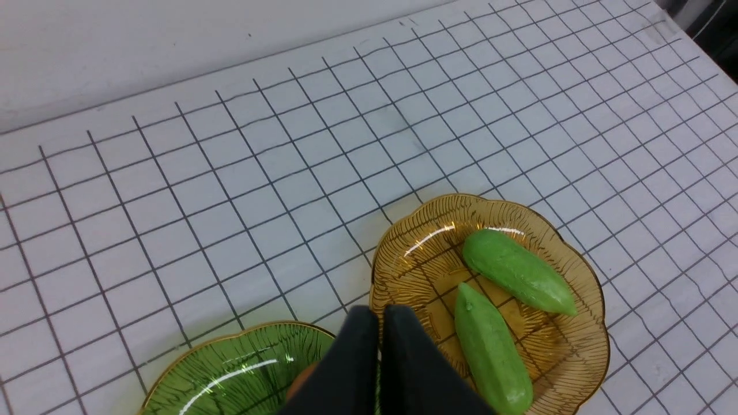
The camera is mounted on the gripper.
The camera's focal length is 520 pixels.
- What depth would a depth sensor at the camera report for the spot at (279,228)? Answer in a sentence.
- Seen from the camera, the spot at (279,228) lies at a depth of 55.3 centimetres.
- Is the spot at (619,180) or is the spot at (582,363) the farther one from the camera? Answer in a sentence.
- Seen from the camera, of the spot at (619,180) and the spot at (582,363) the further one is the spot at (619,180).
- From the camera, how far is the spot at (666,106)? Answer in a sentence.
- The photo places the spot at (666,106) at a depth of 77.9 centimetres.
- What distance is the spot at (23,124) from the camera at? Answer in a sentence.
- Seen from the camera, the spot at (23,124) lies at a depth of 55.1 centimetres.
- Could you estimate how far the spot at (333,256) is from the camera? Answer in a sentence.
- Relative to the camera, the spot at (333,256) sits at a depth of 54.9 centimetres.
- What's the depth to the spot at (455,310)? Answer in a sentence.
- The distance from the camera to the spot at (455,310) is 52.1 centimetres.
